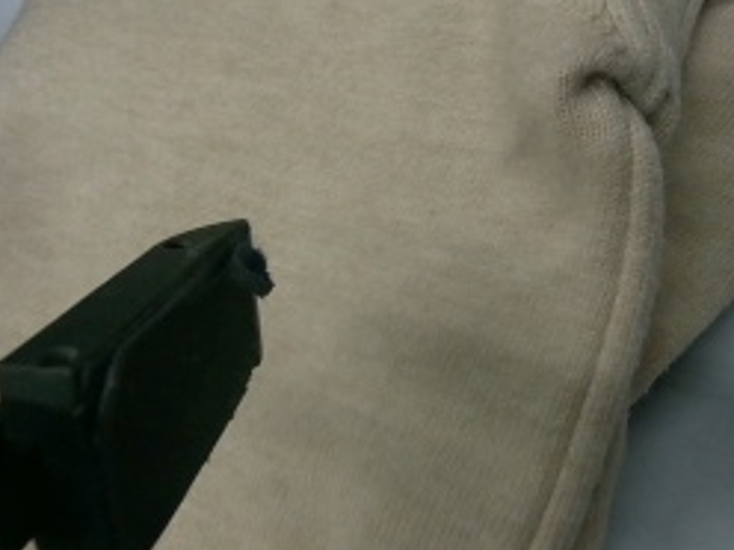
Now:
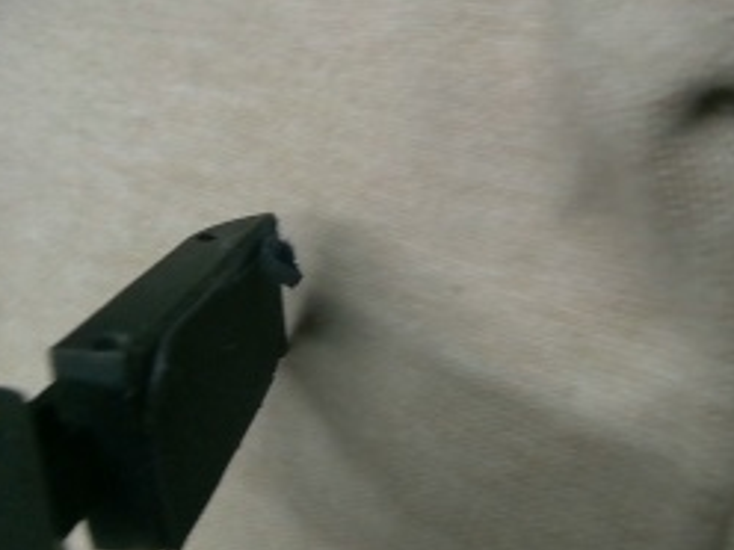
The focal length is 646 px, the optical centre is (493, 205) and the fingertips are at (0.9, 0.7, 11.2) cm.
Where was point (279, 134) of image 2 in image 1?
[296, 112]
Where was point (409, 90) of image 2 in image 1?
[397, 82]
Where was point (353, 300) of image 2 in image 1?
[353, 227]
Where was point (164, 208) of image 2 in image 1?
[202, 167]
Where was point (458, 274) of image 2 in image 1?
[433, 204]
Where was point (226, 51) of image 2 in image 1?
[252, 52]
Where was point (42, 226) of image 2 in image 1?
[94, 184]
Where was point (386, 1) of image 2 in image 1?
[380, 20]
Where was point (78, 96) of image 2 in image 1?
[126, 83]
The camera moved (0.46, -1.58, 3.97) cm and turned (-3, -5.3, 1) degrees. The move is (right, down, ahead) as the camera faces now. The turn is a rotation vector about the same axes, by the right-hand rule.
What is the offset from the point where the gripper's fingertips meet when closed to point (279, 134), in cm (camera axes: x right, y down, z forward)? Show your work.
Match in image 1: (296, 112)
Lens distortion: small
Without the rotation = (296, 112) rotated by (3, 5.3, -1) degrees = (356, 83)
Disparity in x = 356 − 279 = 77 px
Pixels from centre = 356 − 493 = -137 px
Depth = (focal length × move right − pixels from centre × move ahead) / disparity = (646 × 0.46 − (-137) × 3.97) / 77 = (297.16 − (-543.89)) / 77 = 841.05 / 77 = 10.9 cm
Right of the camera = (x − centre x) × depth / focal length = (279 − 493) × 10.9 / 646 = -3.6 cm
Down from the camera = (y − centre y) × depth / focal length = (134 − 205) × 10.9 / 646 = -1.2 cm
Offset = (right, down, depth) − fingertips = (-3.6, -1.2, 10.9) − (0.9, 0.7, 11.2) = (-4.5, -1.9, -0.3) cm
Between the fingers? no
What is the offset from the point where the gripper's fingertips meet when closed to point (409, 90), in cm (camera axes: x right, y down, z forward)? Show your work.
Match in image 1: (397, 82)
Lens distortion: small
Without the rotation = (397, 82) rotated by (3, 5.3, -1) degrees = (454, 49)
Disparity in x = 454 − 409 = 45 px
Pixels from centre = 454 − 493 = -39 px
Depth = (focal length × move right − pixels from centre × move ahead) / disparity = (646 × 0.46 − (-39) × 3.97) / 45 = (297.16 − (-154.83)) / 45 = 451.99 / 45 = 10.0 cm
Right of the camera = (x − centre x) × depth / focal length = (409 − 493) × 10.0 / 646 = -1.3 cm
Down from the camera = (y − centre y) × depth / focal length = (90 − 205) × 10.0 / 646 = -1.8 cm
Offset = (right, down, depth) − fingertips = (-1.3, -1.8, 10.0) − (0.9, 0.7, 11.2) = (-2.2, -2.5, -1.2) cm
Between the fingers? no
